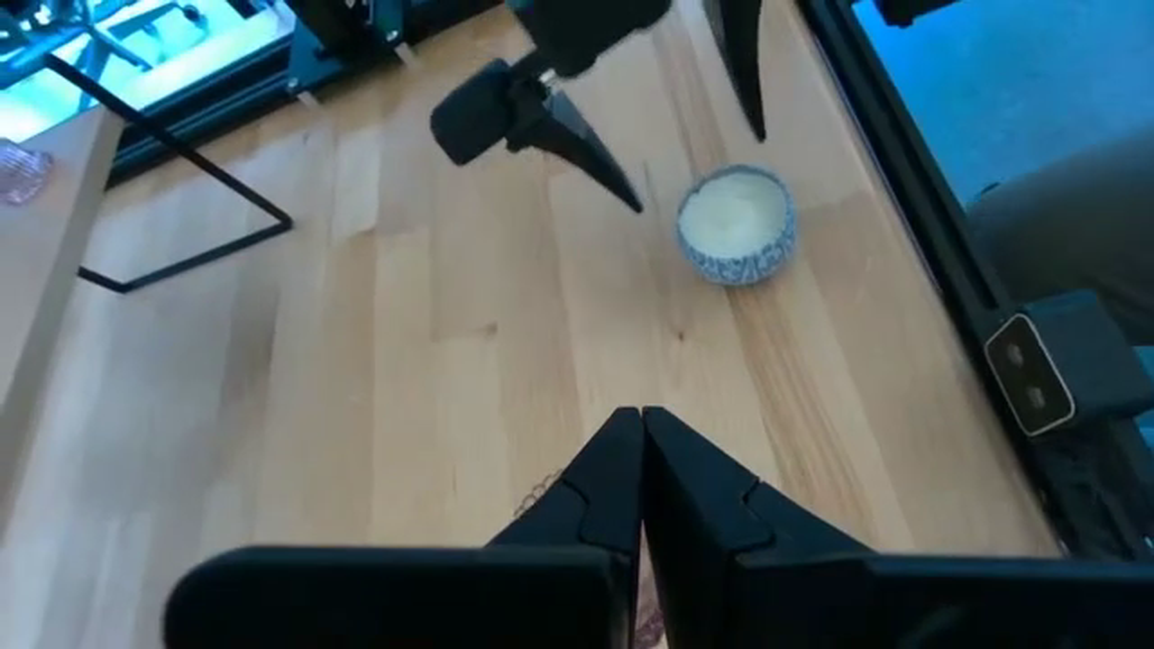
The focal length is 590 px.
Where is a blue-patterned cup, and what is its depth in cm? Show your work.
Location: (743, 269)
Edges: (683, 248), (791, 204)
Size in pixels = √((791 − 683)² + (248 − 204)²) = 117 px
True size ≈ 5.9 cm
Depth = focal length × true size / size in pixels = 590 × 5.9 / 117 = 29.8 cm
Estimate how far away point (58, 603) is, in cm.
41.4
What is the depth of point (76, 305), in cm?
55.8
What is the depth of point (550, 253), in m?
0.378
